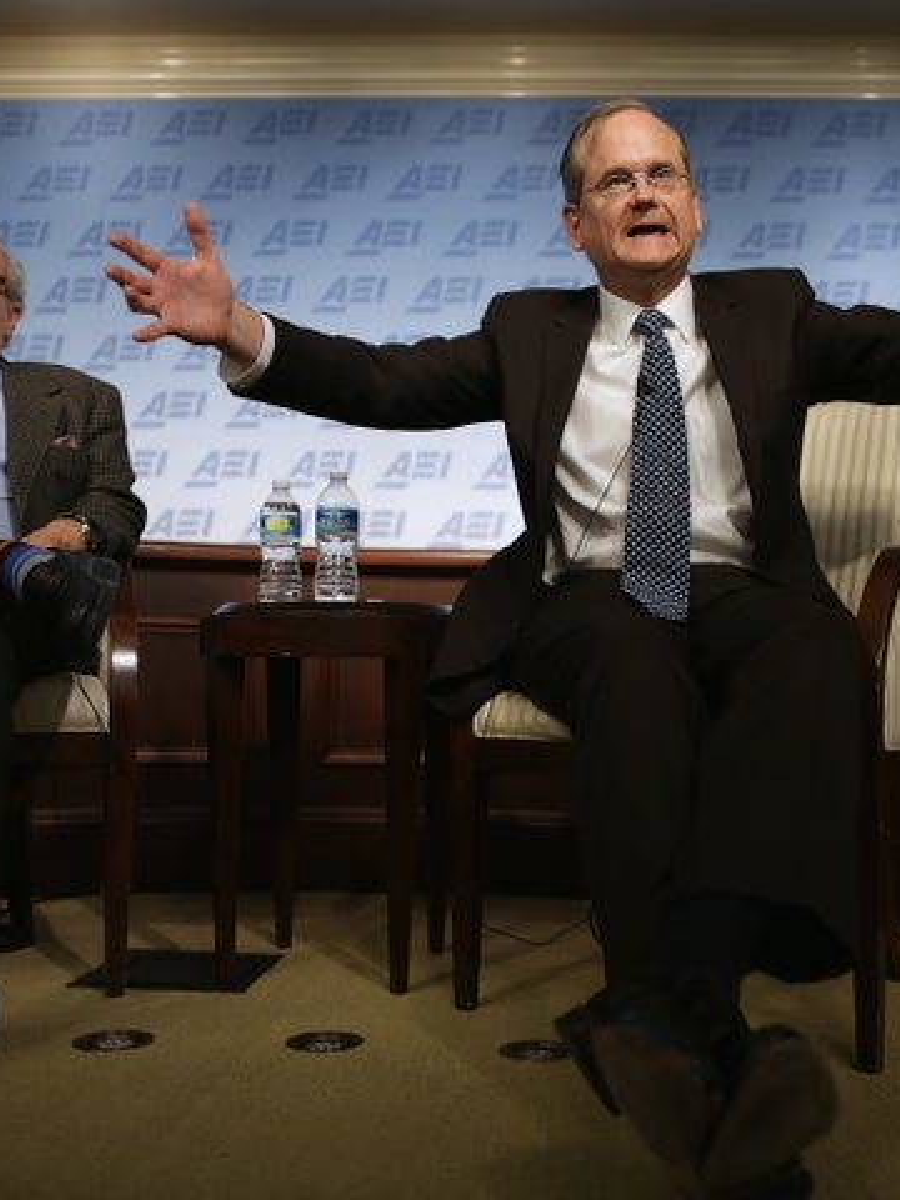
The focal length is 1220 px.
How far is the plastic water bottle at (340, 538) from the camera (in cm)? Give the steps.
Endpoints: (338, 473), (336, 603)
Actual size: about 28.5 cm
Apparent size = sqrt((338 - 336)^2 + (603 - 473)^2) = 130 px
Distance = focal length * actual size / apparent size = 1220 * 28.5 / 130 = 267.5 cm
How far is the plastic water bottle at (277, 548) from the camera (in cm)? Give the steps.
Endpoints: (280, 480), (280, 602)
Actual size: about 28.1 cm
Apparent size = 602 - 480 = 122 px
Distance = focal length * actual size / apparent size = 1220 * 28.1 / 122 = 281.0 cm
